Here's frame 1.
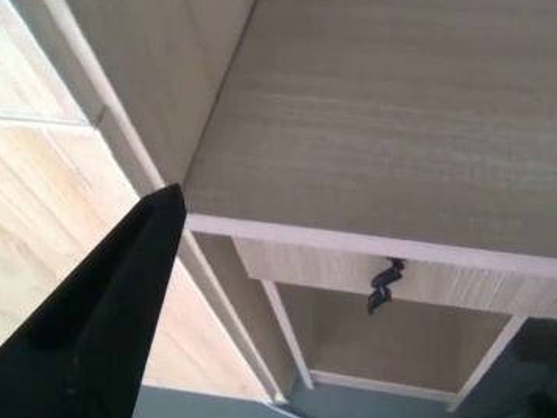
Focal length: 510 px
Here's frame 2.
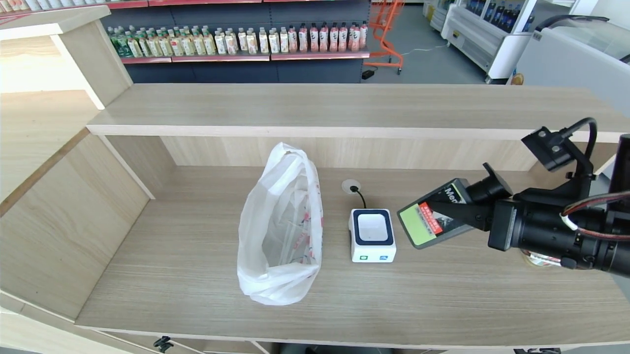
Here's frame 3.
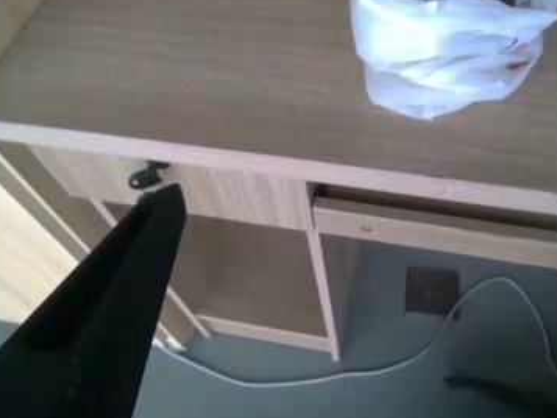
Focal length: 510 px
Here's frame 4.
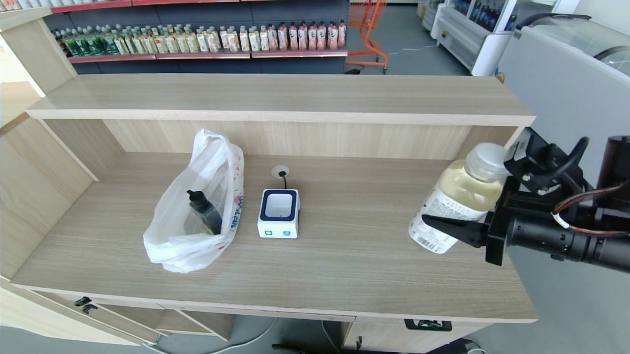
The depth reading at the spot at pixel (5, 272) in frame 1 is 50.4 cm.
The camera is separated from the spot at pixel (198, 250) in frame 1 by 42.4 cm.
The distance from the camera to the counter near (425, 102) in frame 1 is 40.6 cm.
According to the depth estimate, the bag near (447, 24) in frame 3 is 34.2 cm from the camera.
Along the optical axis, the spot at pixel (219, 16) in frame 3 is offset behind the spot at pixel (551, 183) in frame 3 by 14.2 cm.
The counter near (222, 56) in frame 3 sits 46.1 cm from the camera.
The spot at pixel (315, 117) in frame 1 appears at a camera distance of 41.0 cm.
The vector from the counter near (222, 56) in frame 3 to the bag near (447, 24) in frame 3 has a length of 20.2 cm.
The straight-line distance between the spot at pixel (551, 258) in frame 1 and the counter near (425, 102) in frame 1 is 15.8 cm.
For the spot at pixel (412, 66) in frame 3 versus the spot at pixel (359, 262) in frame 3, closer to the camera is the spot at pixel (412, 66) in frame 3.
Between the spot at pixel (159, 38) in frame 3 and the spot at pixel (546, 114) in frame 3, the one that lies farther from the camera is the spot at pixel (159, 38) in frame 3.
